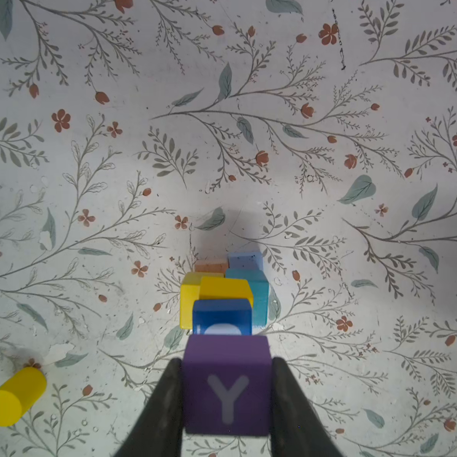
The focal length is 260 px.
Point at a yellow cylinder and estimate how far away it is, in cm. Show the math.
Pixel: (13, 398)
Opposite edges: (3, 383), (28, 408)
Size in pixels = sqrt((28 - 3)^2 + (408 - 383)^2) = 35 px
Real size ≈ 2.8 cm
Distance = focal length * real size / size in pixels = 260 * 2.8 / 35 = 20.8 cm
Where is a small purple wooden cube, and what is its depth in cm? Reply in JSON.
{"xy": [226, 362], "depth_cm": 8.4}
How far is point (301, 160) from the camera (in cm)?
22.4
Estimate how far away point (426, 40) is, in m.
0.216
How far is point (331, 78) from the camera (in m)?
0.218
